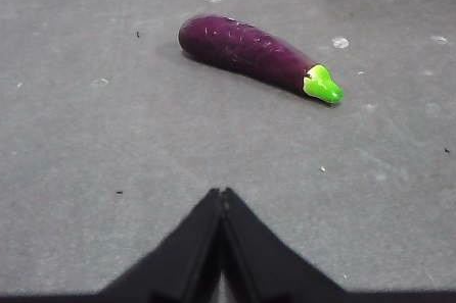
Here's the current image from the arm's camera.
Input: Exceeds 2cm in width: the eggplant? Answer yes or no.
Output: yes
